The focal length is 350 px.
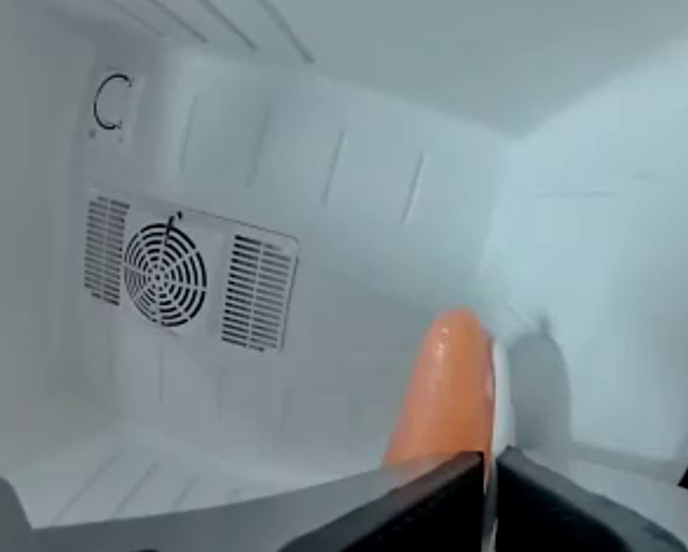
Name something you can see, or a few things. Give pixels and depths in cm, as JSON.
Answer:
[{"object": "vent", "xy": [189, 276], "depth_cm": 29.7}]

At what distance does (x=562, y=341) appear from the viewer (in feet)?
0.38

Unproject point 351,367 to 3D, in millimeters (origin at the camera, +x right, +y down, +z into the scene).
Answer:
(3, 73, 288)

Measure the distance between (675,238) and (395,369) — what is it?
0.772 ft

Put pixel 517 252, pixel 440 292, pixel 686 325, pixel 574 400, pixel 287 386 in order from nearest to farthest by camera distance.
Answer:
pixel 686 325
pixel 574 400
pixel 517 252
pixel 440 292
pixel 287 386

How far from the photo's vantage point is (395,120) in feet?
0.80

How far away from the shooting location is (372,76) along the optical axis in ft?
0.72

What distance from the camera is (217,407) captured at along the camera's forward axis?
32.3 centimetres

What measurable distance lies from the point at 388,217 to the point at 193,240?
0.500 feet

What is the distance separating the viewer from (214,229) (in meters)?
0.29

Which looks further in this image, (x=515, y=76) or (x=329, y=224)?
(x=329, y=224)

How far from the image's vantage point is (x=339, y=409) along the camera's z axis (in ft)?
0.98

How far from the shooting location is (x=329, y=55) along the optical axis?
0.21 metres

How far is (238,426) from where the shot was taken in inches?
12.70

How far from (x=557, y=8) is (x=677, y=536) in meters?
0.15

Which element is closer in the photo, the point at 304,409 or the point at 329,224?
the point at 329,224

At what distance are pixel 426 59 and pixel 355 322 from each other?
0.19m

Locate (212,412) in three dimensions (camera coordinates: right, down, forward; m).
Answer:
(-0.122, 0.117, 0.325)
